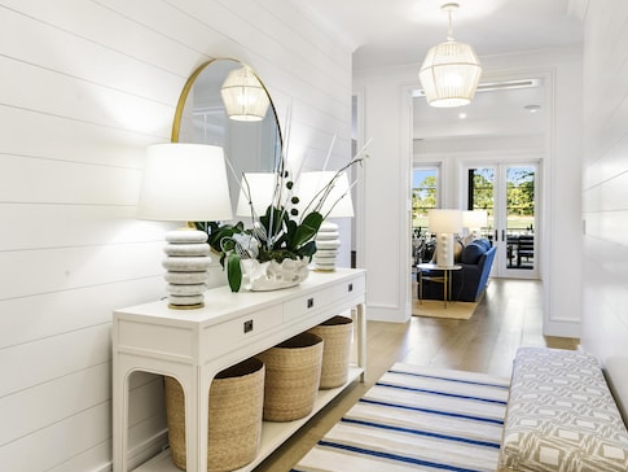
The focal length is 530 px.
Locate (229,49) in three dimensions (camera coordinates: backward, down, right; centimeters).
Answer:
(-272, -96, -44)

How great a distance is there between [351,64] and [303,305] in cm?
293

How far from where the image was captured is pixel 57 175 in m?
1.74

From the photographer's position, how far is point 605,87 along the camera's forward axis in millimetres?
2538

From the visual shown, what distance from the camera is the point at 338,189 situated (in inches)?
131

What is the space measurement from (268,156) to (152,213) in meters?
1.29

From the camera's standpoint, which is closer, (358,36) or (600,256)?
(600,256)

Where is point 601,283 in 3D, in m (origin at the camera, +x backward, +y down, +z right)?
(-2.68, 0.23, 1.43)

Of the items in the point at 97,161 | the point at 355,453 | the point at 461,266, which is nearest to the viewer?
the point at 97,161

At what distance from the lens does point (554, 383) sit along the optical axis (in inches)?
85.3

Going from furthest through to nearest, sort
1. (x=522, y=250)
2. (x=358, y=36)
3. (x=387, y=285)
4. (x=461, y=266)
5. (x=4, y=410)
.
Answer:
(x=522, y=250) → (x=461, y=266) → (x=387, y=285) → (x=358, y=36) → (x=4, y=410)

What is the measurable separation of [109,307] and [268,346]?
66cm

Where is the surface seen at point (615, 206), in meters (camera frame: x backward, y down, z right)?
(-2.14, -0.12, 1.20)

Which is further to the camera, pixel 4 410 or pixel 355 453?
pixel 355 453

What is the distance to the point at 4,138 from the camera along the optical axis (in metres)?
1.56

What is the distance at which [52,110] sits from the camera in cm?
172

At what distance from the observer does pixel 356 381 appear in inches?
134

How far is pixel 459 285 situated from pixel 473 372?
3043 mm

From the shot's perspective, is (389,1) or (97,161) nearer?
(97,161)

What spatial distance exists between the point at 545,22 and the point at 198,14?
2.84 meters

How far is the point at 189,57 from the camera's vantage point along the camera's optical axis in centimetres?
241

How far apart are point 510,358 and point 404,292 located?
1.39m

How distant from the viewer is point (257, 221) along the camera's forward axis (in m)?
2.78
